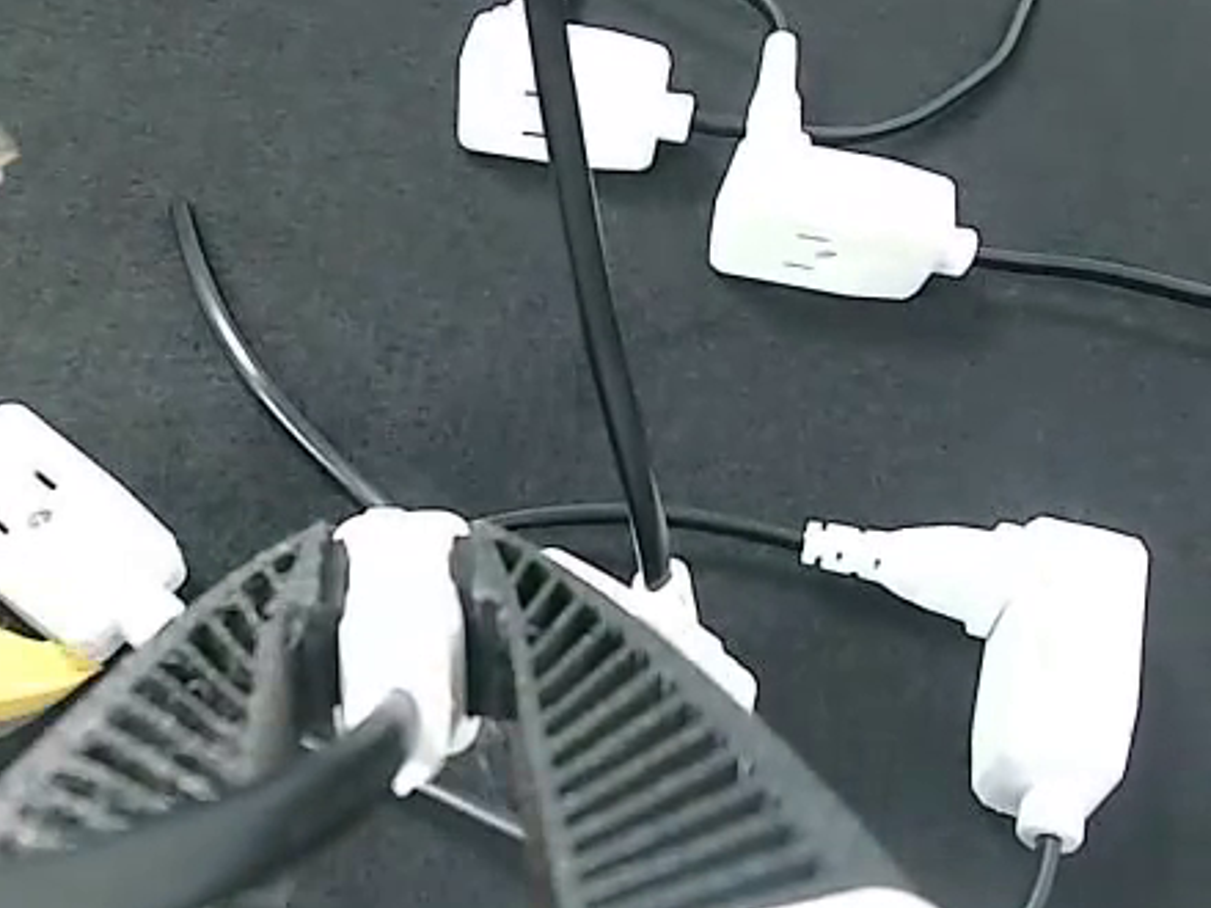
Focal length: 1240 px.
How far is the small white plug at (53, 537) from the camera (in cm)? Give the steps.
True size ≈ 3.0 cm
Edges: (0, 599), (108, 474)
Size in the image = √((108 - 0)² + (599 - 474)²) = 165 px
Distance = focal length × true size / size in the image = 1240 × 3.0 / 165 = 22.5 cm
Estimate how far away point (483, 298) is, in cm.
27.4
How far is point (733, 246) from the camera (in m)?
0.27
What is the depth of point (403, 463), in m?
0.25
